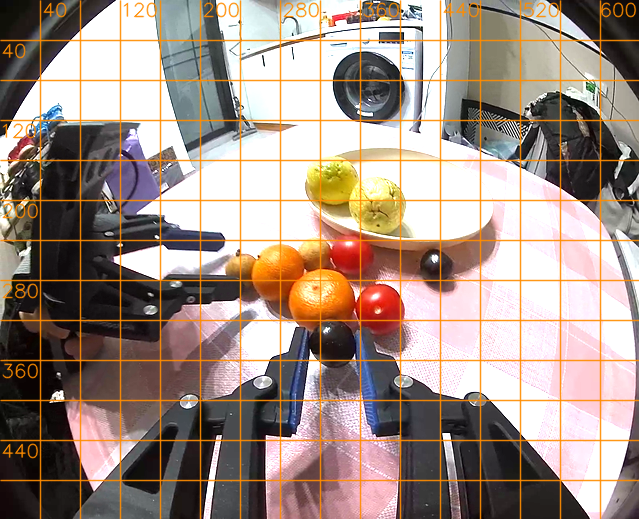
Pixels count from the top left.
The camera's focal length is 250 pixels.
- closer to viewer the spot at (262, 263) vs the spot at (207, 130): spot at (262, 263)
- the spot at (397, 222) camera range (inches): 7
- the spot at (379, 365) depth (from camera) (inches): 3
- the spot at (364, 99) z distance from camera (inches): 48
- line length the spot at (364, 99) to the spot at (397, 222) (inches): 58
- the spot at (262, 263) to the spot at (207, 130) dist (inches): 97
